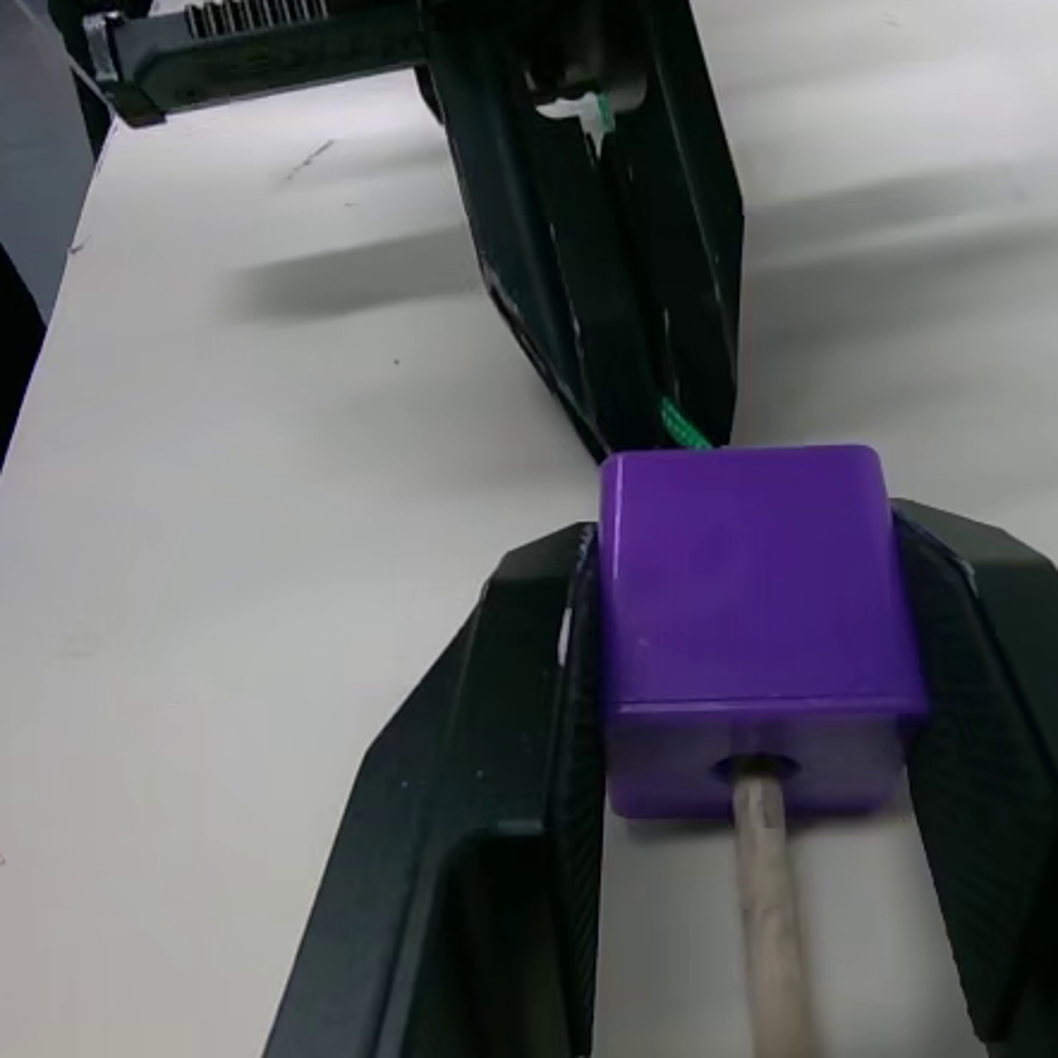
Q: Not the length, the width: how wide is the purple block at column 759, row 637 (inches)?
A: 1.1 inches
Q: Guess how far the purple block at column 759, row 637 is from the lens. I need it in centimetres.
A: 8.2 centimetres
